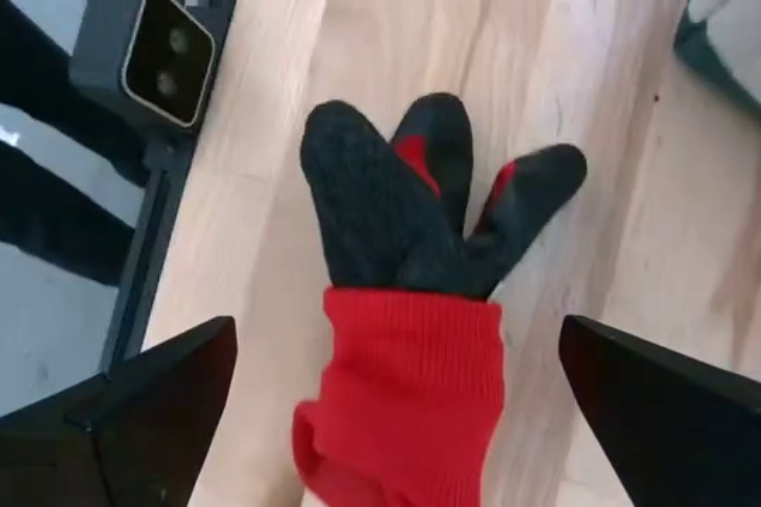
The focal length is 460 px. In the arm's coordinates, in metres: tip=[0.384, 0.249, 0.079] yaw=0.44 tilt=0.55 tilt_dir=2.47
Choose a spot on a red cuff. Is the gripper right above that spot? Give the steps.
Red cuff: at (395, 430)
Going straight down, the gripper lands at: (410, 333)
Gap right in the picture ≈ -0.005 m
Gap up in the picture ≈ -0.027 m
Picture right, in the arm's axes = (cos(yaw), sin(yaw)) = (cos(0.44), sin(0.44)) = (0.905, 0.426)
Picture up, in the arm's axes = (-sin(yaw), cos(yaw)) = (-0.426, 0.905)
Move = gap right * picture right + gap up * picture up = -0.005 * (0.905, 0.426) + (-0.027) * (-0.426, 0.905) = (0.007, -0.027) m
Goal = tip + move = (0.384, 0.249) + (0.007, -0.027) = (0.391, 0.222) m
Length of the move = sqrt(0.007^2 + (-0.027)^2) = 0.028 m
Lined up (within 0.02 m)? 0.028 >= 0.02, so no
